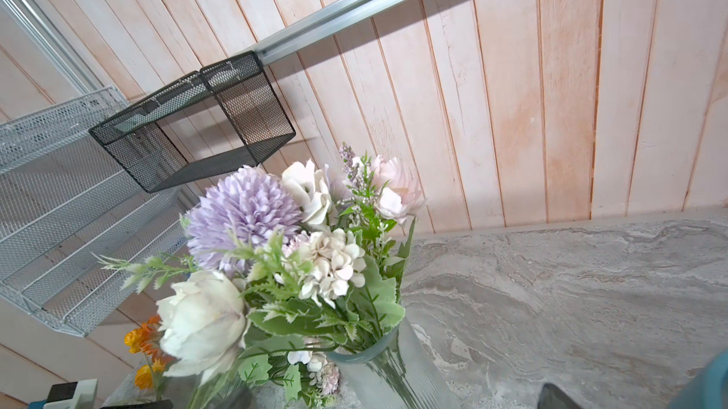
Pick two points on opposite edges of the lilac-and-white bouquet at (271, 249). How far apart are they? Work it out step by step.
True size ≈ 13.0 cm
Endpoints: (223, 179), (342, 351)
Apparent size = √((342 − 223)² + (351 − 179)²) = 209 px
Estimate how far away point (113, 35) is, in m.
0.55
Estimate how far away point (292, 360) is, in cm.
38.1
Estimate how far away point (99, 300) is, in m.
0.53
